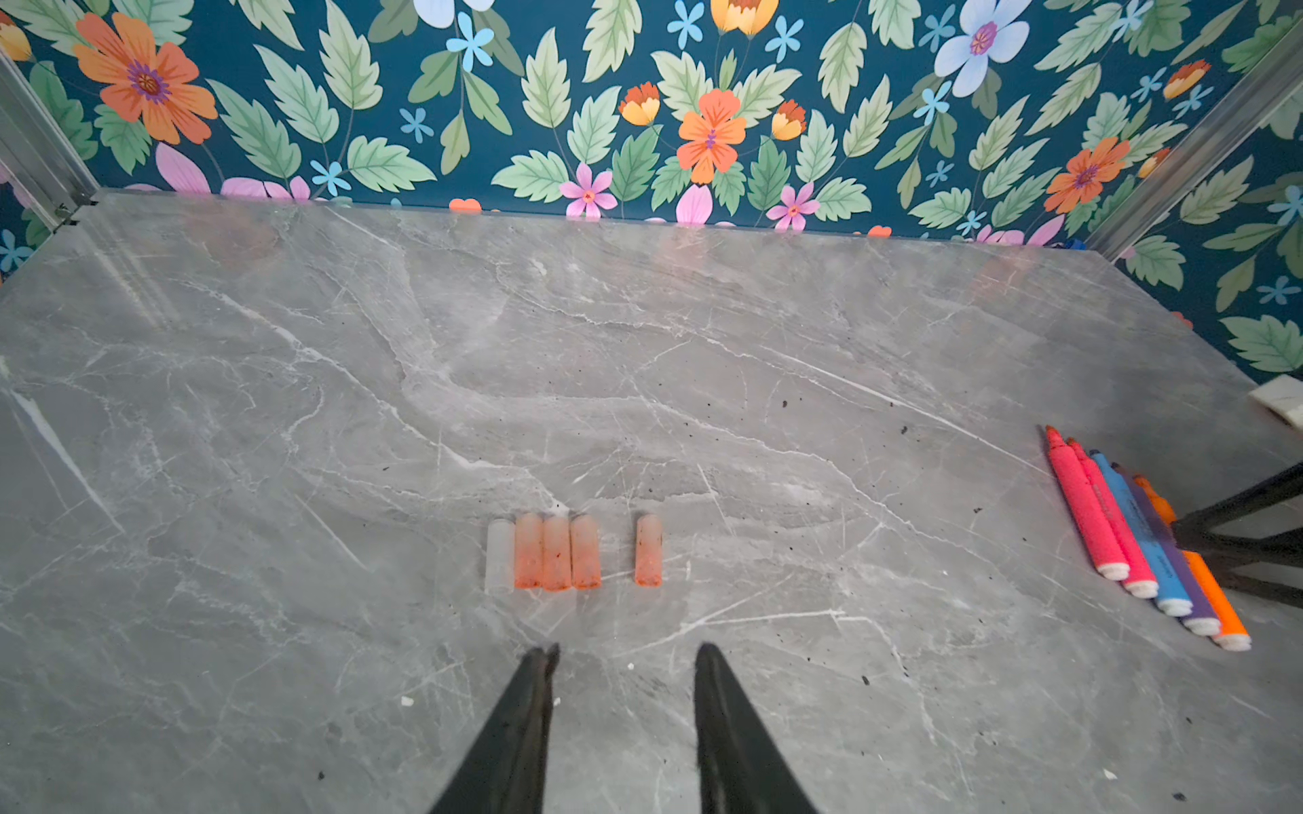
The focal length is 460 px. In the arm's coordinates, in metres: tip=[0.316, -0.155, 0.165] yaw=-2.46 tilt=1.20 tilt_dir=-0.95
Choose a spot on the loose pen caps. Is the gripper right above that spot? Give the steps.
Loose pen caps: pixel (557, 553)
Where the gripper would land: (571, 770)
Error right in the picture ≈ -0.015 m
Error up in the picture ≈ 0.089 m
Picture right, in the arm's axes = (cos(yaw), sin(yaw)) = (cos(-2.46), sin(-2.46)) = (-0.777, -0.630)
Picture up, in the arm's axes = (-sin(yaw), cos(yaw)) = (0.630, -0.777)
Move = error right × picture right + error up × picture up = -0.015 × (-0.777, -0.630) + 0.089 × (0.630, -0.777) = (0.068, -0.060) m
Target = tip + move = (0.316, -0.155) + (0.068, -0.060) = (0.384, -0.215) m
Length of the move = √(0.068² + (-0.060)²) = 0.091 m
Lined up (within 0.02 m)? 0.091 ≥ 0.02, so no
